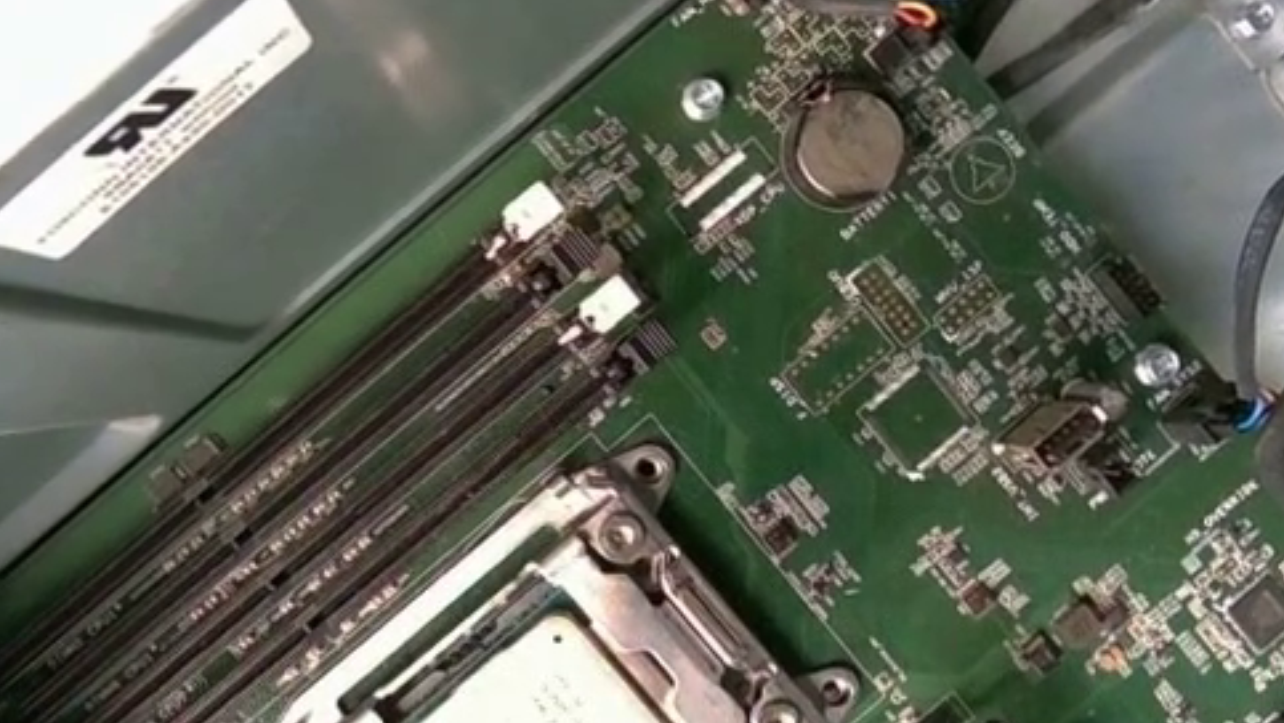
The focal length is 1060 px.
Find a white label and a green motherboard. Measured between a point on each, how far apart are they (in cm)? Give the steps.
White label: at (261, 38), depth ~ 8.5 cm
Green motherboard: at (953, 463), depth ~ 20.0 cm
Difference in the image plane ~ 11.0 cm
Depth difference = 20.0 - 8.5 = 11.5 cm
Straight-line distance = sqrt(difference in the image plane**2 + depth difference**2) = sqrt(11.0**2 + 11.5**2) = 15.9 cm
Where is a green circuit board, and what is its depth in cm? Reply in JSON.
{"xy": [1136, 612], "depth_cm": 20.2}
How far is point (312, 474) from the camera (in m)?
0.19
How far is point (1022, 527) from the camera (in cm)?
20.1
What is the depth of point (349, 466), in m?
0.19
